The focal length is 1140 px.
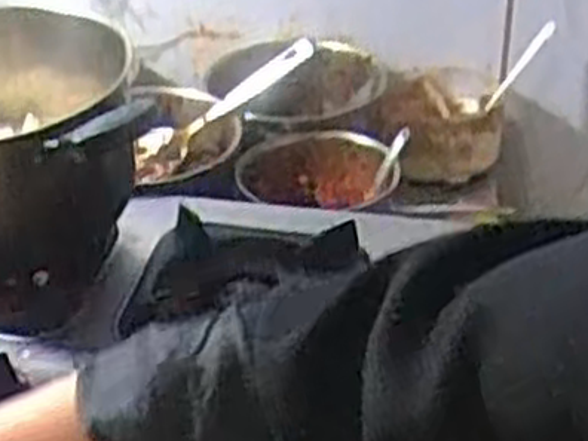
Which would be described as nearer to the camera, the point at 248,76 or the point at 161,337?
the point at 161,337

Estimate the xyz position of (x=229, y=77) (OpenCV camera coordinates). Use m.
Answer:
(-0.069, -0.152, 1.208)

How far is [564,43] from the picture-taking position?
1204 millimetres

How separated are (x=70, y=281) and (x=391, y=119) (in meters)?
0.403

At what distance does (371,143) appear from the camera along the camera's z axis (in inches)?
45.22

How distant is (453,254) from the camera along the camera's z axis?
396mm

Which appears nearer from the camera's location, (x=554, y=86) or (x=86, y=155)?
(x=86, y=155)

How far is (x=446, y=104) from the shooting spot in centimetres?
123.0

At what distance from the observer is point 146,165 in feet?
3.766

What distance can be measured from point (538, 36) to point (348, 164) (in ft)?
0.815

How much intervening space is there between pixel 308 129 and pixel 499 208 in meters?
0.211

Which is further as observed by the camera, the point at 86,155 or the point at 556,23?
the point at 556,23

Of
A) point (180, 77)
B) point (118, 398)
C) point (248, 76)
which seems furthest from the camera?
point (180, 77)

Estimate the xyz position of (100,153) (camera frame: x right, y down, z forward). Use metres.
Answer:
(-0.156, -0.054, 0.906)

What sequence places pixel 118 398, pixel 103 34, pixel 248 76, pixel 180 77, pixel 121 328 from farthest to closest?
1. pixel 180 77
2. pixel 248 76
3. pixel 103 34
4. pixel 121 328
5. pixel 118 398

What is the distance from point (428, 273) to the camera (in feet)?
1.300

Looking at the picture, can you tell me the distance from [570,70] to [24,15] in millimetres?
568

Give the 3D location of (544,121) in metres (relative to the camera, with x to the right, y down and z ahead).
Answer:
(0.261, -0.105, 1.238)

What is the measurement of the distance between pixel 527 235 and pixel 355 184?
708 mm

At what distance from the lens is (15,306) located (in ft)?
3.060

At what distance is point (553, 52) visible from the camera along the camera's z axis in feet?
3.971

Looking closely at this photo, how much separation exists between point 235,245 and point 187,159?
0.222 meters

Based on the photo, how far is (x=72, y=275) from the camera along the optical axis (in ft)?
3.115
